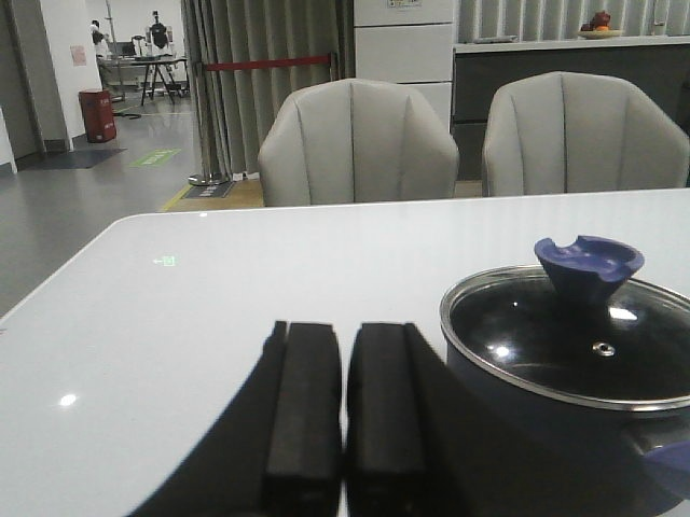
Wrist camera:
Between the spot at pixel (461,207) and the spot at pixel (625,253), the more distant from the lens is the spot at pixel (461,207).
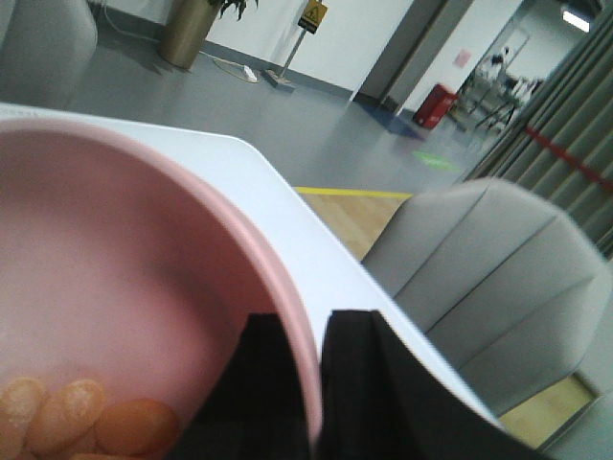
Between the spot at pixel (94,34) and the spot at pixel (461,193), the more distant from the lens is the spot at pixel (461,193).
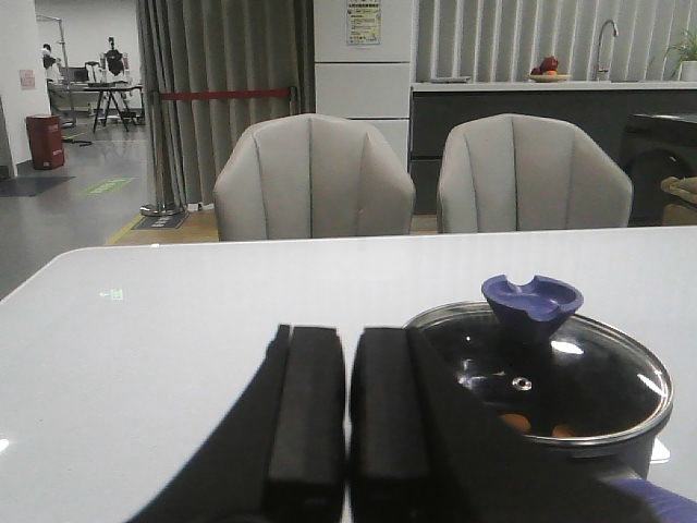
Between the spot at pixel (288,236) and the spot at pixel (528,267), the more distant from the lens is the spot at pixel (288,236).
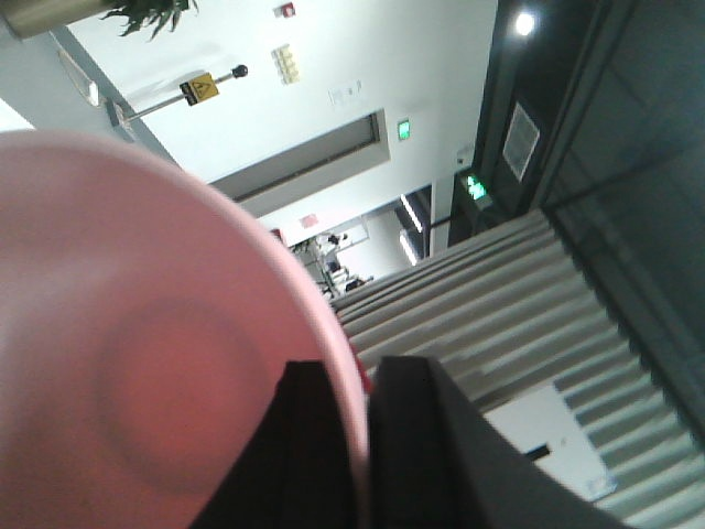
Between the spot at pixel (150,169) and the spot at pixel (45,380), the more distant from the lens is the spot at pixel (45,380).
